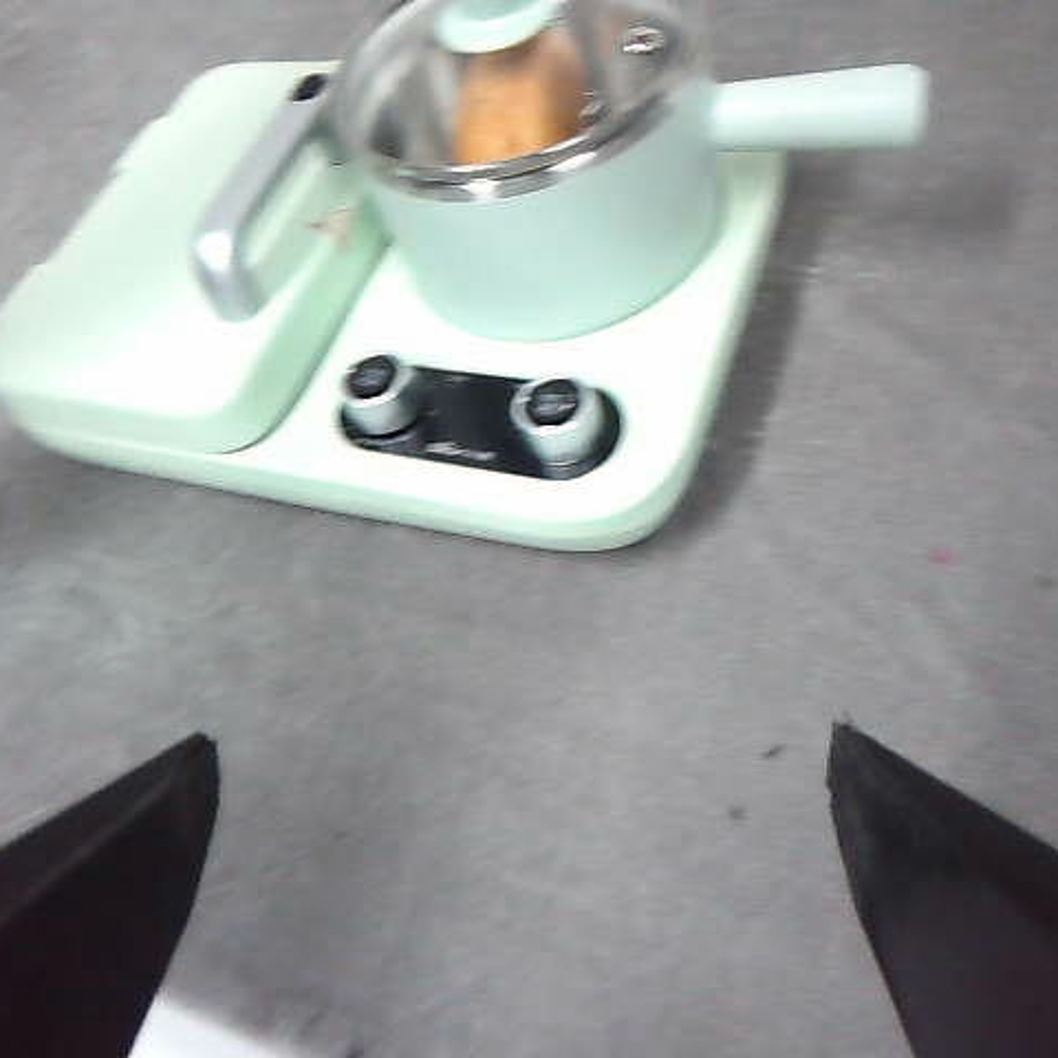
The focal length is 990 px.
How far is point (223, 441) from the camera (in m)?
0.446
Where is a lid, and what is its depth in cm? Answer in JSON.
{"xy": [468, 98], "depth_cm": 41.9}
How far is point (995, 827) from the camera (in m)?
0.096
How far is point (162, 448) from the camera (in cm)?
46.3
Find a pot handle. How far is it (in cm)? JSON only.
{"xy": [873, 104], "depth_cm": 37.9}
